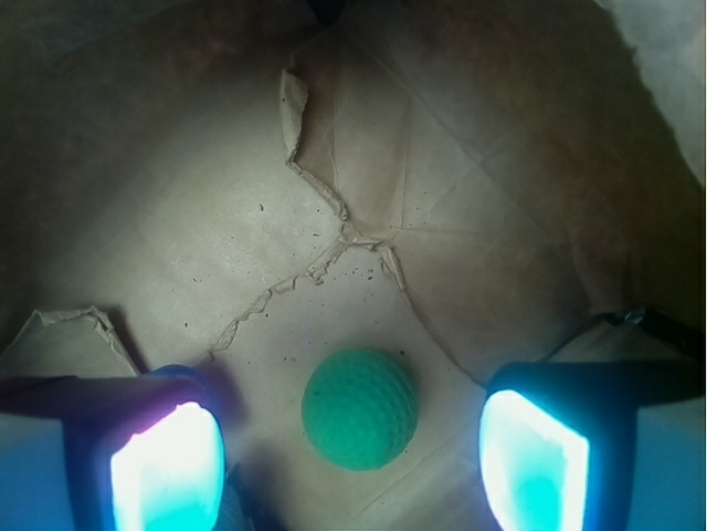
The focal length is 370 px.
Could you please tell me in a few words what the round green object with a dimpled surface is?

A green dimpled ball.

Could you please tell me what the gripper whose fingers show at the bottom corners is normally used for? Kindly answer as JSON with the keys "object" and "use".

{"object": "gripper", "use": "grasping and holding objects"}

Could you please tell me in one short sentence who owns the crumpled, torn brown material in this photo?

I'm sorry, but the photo doesn't show who owns it.

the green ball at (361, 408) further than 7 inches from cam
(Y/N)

N

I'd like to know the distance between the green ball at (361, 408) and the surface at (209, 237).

3.6 inches

